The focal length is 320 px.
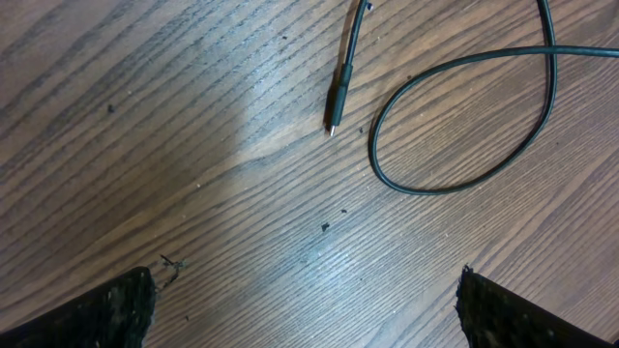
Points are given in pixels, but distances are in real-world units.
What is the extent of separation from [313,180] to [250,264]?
0.215 feet

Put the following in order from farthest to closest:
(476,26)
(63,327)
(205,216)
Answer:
(476,26) > (205,216) > (63,327)

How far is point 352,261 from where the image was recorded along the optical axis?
0.215 m

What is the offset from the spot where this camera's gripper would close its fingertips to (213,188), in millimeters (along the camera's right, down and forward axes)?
(-55, -26, 84)

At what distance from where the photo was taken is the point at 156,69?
15.9 centimetres

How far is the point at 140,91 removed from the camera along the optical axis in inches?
6.27

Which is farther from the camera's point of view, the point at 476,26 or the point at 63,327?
the point at 476,26

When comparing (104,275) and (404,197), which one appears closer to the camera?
(104,275)

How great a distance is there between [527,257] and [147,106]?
30.3 centimetres

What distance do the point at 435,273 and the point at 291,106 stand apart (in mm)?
165

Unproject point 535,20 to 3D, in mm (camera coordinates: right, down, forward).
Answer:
(155, -106, 214)

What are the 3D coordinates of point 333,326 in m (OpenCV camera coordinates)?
(0.016, 0.107, 0.222)

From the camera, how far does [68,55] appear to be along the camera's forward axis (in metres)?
0.148

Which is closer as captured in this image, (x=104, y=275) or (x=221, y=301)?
(x=104, y=275)

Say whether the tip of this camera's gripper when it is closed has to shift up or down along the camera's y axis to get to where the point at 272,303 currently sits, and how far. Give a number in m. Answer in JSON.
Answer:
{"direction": "down", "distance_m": 0.050}

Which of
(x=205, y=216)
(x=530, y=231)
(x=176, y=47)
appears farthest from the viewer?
(x=530, y=231)

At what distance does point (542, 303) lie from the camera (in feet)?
0.911

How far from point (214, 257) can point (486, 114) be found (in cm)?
20.5

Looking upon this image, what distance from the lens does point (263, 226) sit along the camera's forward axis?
19.2 centimetres

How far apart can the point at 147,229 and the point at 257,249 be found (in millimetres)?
64

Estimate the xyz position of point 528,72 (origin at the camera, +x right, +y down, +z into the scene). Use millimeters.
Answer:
(156, -73, 222)

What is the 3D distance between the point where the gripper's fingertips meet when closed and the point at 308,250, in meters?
0.109

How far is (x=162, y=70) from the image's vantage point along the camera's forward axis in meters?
0.160

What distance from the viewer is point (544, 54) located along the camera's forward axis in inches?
8.76

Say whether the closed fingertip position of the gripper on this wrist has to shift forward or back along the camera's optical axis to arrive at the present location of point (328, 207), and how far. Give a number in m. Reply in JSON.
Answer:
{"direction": "forward", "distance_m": 0.106}

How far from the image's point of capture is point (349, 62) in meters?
0.182

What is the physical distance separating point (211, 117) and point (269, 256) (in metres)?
0.091
